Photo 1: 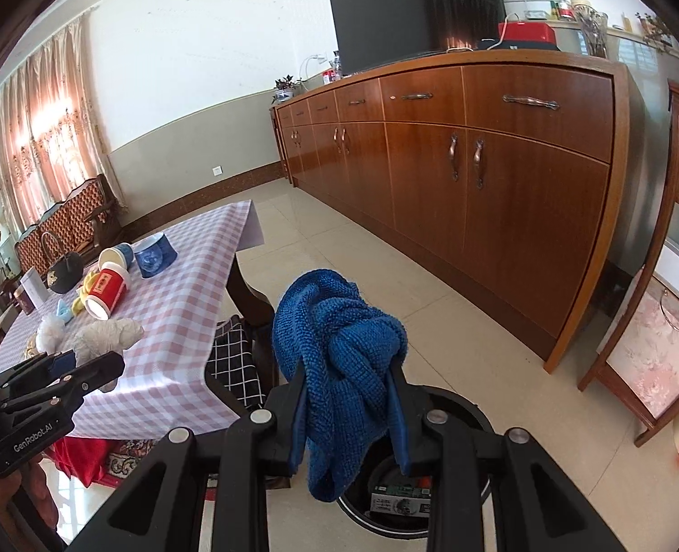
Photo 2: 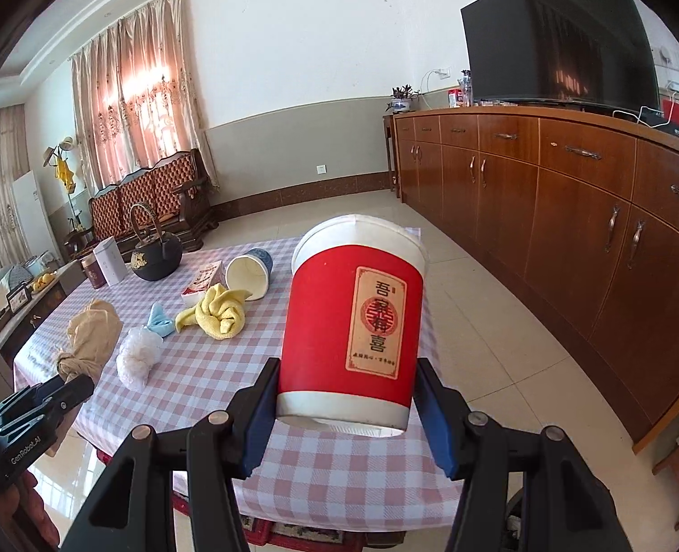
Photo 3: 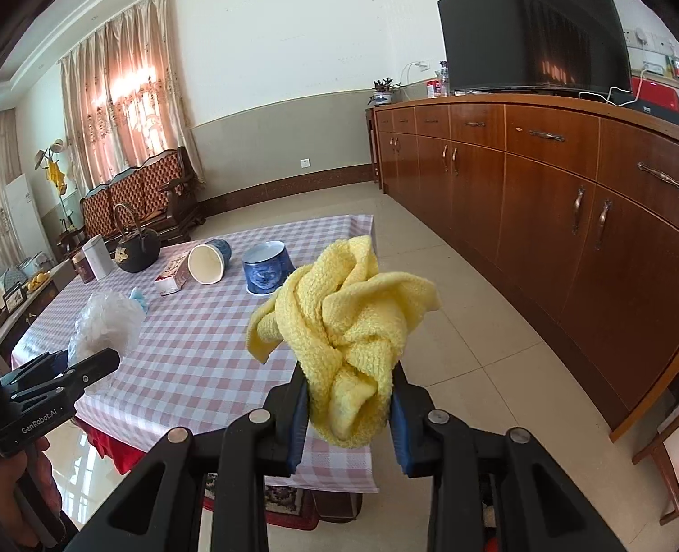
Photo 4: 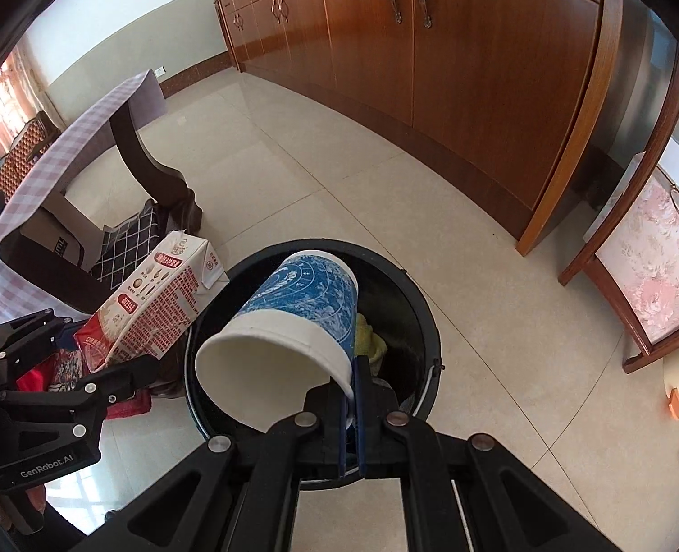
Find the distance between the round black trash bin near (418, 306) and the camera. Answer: 9.6 inches
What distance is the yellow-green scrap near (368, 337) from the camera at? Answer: 14.3 inches
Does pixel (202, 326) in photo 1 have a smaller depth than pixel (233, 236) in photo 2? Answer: Yep
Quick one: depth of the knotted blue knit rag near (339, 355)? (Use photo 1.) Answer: 4.1 inches
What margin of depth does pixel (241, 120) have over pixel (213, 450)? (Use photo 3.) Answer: 87.0 inches
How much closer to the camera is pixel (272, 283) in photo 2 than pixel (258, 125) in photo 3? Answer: 73.7 inches
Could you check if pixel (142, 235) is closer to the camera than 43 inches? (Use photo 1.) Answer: Nope
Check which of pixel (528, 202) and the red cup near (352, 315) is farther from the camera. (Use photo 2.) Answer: Pixel (528, 202)
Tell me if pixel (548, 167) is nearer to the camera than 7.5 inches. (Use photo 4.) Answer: Nope
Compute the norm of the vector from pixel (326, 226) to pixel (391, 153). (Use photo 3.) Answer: 62.3 inches
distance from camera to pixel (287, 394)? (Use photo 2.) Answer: 3.5 inches
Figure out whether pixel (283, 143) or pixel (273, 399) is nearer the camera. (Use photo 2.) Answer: Pixel (273, 399)
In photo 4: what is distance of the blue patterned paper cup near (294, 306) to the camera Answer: 4.0 inches
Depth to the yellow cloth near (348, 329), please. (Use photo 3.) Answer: 4.1 inches
